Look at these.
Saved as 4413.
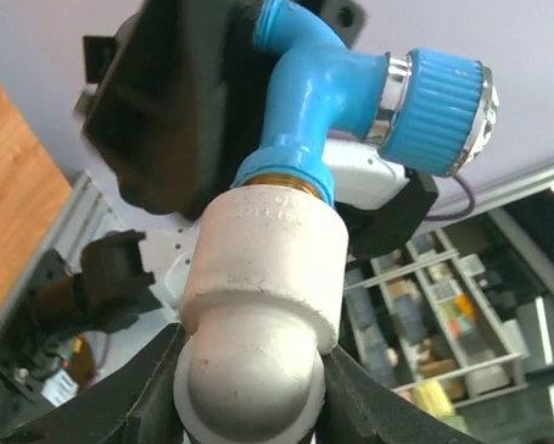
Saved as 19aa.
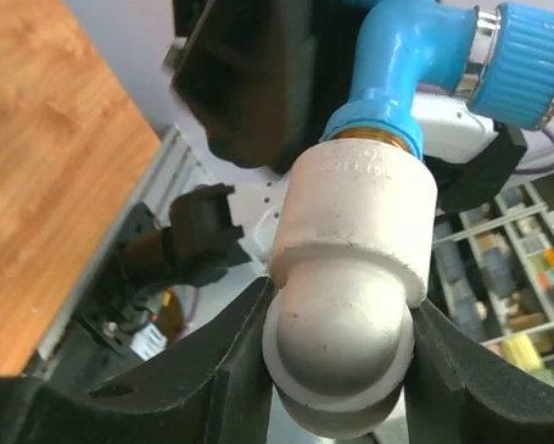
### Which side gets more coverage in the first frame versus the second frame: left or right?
right

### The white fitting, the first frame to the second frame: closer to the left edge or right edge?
right edge

